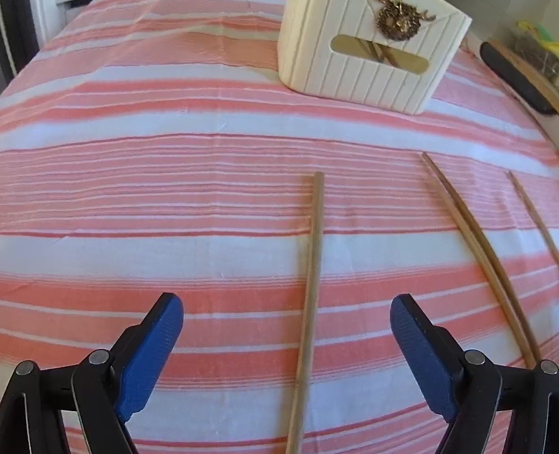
the spot at pixel (x=149, y=345) distance from viewpoint: 8 cm
the spot at pixel (x=249, y=273)-the spot at pixel (x=211, y=114) closer to camera: The spot at pixel (x=249, y=273)
d_depth(the spot at pixel (x=170, y=193), the spot at pixel (x=269, y=415)): 5 cm
the spot at pixel (x=524, y=238) depth (from camera): 20 cm
measured depth of the spot at pixel (x=293, y=112): 22 cm
